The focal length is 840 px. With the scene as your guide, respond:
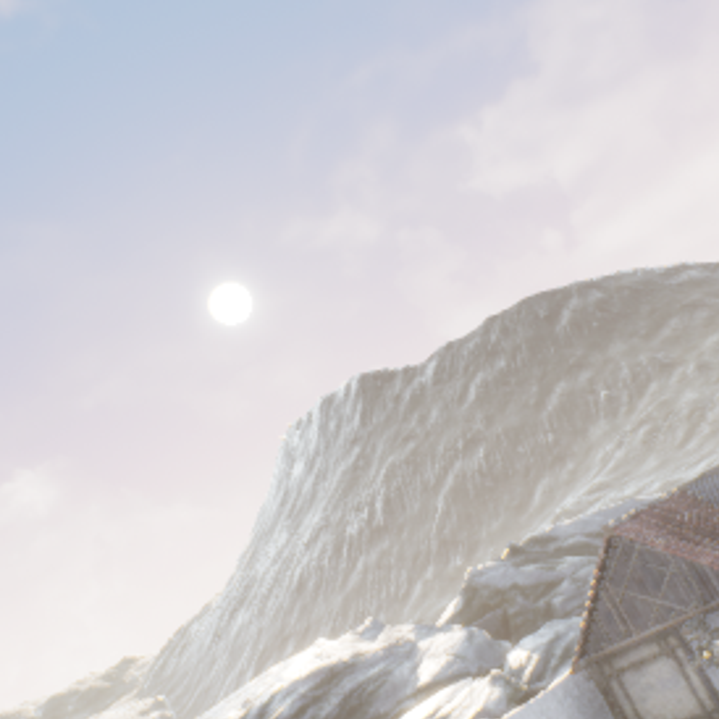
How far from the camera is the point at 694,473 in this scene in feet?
250

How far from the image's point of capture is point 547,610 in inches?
1591

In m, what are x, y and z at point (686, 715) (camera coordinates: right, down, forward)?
(8.80, 9.56, 22.66)

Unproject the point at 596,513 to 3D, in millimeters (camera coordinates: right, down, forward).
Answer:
(12954, 8370, 45627)

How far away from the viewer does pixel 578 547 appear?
4356 cm

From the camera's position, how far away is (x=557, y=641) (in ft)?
115

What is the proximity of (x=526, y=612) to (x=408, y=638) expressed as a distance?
6404mm

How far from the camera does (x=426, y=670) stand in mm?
35578

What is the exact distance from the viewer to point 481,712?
25996mm

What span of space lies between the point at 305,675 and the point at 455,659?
6718 mm

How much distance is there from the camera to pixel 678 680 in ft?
74.7

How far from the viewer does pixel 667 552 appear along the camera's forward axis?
2262cm

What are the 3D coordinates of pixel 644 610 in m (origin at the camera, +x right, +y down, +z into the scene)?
(7.81, 6.86, 23.00)

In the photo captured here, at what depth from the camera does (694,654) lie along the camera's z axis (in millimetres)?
22498
